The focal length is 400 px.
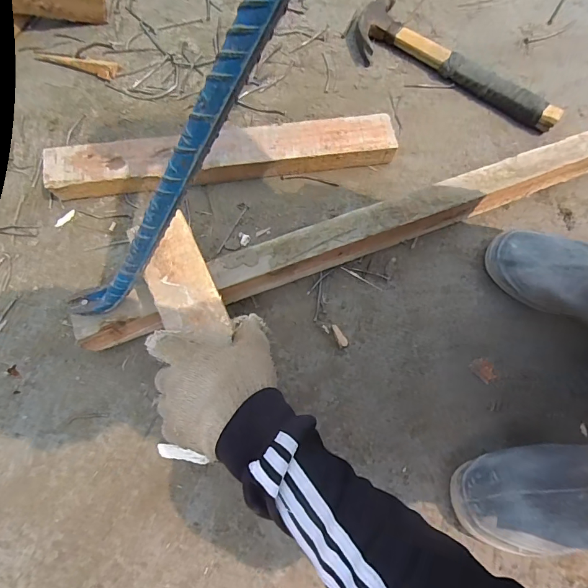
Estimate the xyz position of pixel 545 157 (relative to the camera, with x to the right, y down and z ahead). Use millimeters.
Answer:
(323, -176, 511)

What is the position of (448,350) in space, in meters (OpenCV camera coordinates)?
(0.195, 0.071, 0.502)

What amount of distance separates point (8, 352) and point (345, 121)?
0.52 metres

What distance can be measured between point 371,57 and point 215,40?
244mm

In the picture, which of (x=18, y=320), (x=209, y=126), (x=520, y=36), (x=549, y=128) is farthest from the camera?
(x=520, y=36)

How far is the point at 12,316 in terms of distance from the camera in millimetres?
497

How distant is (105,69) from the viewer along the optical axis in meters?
0.59

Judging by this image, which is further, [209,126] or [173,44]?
[173,44]

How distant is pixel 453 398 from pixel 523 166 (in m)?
0.30

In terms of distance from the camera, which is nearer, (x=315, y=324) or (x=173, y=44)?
(x=315, y=324)

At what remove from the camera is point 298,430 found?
0.961 ft

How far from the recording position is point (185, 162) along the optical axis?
281mm

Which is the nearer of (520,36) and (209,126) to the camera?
(209,126)

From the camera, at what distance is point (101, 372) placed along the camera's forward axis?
1.576 ft

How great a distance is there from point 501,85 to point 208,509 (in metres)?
0.69

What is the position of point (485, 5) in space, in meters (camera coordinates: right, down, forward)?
(0.319, -0.481, 0.664)

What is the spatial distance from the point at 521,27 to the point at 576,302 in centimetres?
48.6

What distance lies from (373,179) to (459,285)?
0.19 meters

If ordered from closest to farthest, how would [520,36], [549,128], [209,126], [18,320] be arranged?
[209,126] < [18,320] < [549,128] < [520,36]

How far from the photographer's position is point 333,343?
0.50m

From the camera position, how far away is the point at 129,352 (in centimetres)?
48.8

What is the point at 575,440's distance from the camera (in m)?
0.47

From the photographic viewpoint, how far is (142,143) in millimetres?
521
